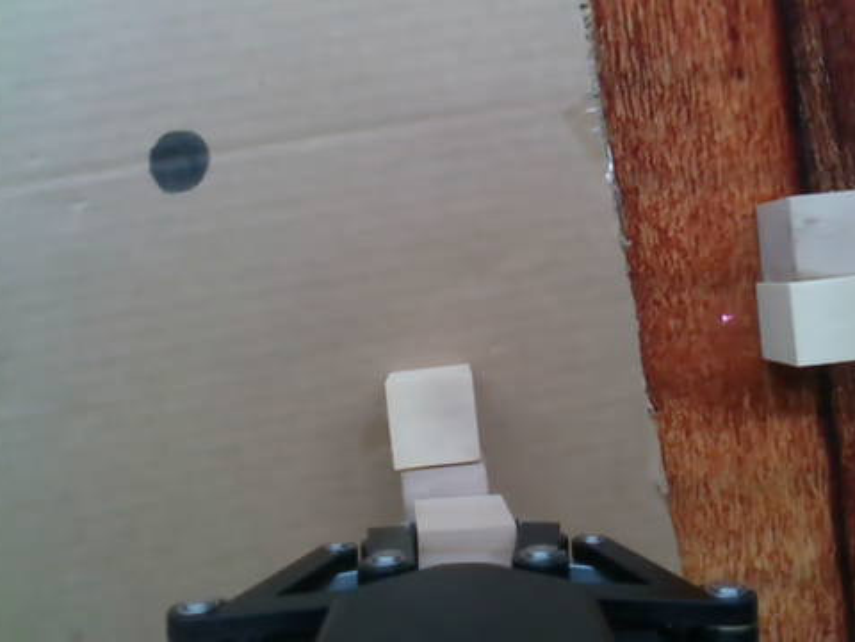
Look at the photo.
(1) Before I do anything, I need to know how wide the small pale wooden block @ 430,395 is.
A: 7.2 cm B: 2.9 cm C: 4.6 cm
Solution: B: 2.9 cm
(2) Give me the range from the camera to the cardboard sheet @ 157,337.
A: 29.6 cm B: 15.3 cm C: 57.4 cm
Solution: A: 29.6 cm
